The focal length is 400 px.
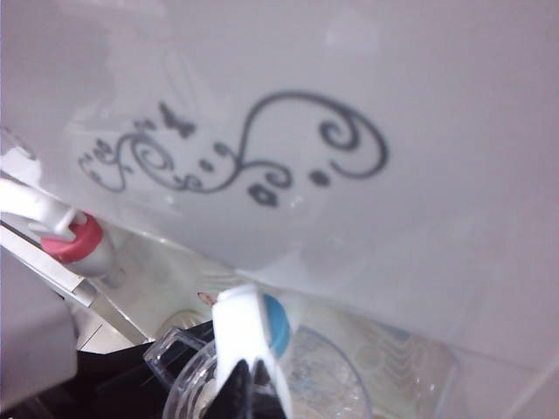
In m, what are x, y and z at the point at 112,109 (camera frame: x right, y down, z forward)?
(-0.034, -0.019, 0.079)

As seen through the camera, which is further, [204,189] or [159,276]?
[159,276]

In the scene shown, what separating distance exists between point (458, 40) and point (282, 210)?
0.043m

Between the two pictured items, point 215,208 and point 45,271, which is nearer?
point 215,208

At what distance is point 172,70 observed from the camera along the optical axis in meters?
0.062

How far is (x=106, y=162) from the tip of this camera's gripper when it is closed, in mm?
60

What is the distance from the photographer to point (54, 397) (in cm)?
16.5

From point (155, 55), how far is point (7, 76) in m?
0.054

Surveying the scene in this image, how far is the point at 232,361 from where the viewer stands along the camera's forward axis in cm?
10.5

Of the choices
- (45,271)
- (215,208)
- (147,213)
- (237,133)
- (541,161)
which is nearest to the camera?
(541,161)

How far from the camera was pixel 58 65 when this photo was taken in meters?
0.077

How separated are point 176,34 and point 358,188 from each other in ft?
0.113

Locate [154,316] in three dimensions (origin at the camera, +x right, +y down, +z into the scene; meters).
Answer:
(-0.110, 0.091, 0.336)

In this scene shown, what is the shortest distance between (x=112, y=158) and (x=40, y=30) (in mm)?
30

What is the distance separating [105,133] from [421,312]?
0.250 feet

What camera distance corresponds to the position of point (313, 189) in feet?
0.217

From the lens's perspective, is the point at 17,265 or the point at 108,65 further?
the point at 17,265

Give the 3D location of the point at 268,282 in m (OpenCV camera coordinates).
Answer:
(-0.004, 0.019, 0.103)

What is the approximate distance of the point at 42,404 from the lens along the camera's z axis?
163 millimetres

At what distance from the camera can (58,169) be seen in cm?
11.9

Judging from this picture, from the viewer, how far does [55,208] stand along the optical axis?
0.172 metres

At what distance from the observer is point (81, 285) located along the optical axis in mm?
434

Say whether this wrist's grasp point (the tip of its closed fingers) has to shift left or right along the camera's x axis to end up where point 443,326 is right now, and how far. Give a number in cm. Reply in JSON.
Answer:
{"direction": "right", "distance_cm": 4.0}

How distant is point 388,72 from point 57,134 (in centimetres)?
8.9

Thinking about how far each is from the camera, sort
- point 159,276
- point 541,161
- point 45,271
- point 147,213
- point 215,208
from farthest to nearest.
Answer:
point 45,271, point 159,276, point 147,213, point 215,208, point 541,161

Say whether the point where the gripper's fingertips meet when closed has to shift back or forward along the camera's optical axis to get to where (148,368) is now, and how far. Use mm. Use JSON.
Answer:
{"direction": "forward", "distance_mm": 93}

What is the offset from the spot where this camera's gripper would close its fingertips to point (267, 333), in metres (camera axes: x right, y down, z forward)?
(0.004, -0.002, 0.016)
